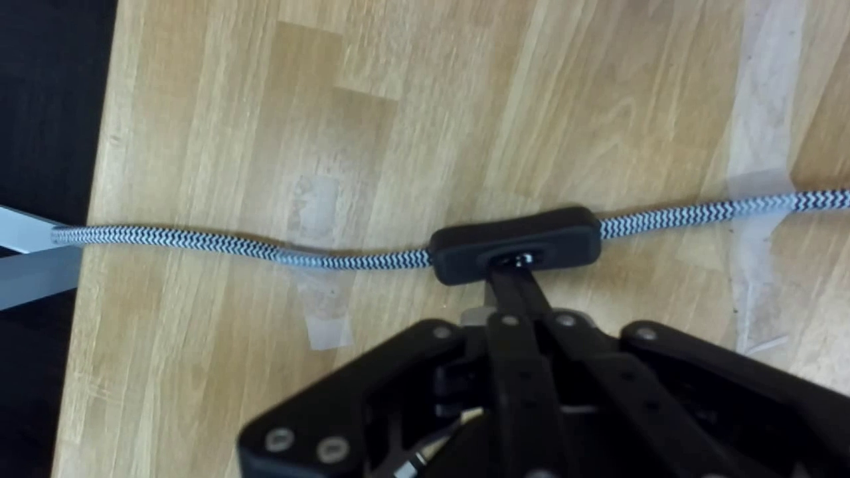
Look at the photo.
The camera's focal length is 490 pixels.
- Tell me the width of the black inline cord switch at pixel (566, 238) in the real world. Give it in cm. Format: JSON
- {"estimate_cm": 1.7}
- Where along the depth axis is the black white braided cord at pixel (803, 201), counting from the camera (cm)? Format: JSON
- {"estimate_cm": 16.0}
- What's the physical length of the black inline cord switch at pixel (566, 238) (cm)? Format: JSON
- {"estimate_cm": 5.7}
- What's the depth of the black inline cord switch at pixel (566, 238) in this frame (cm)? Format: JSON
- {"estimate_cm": 16.2}
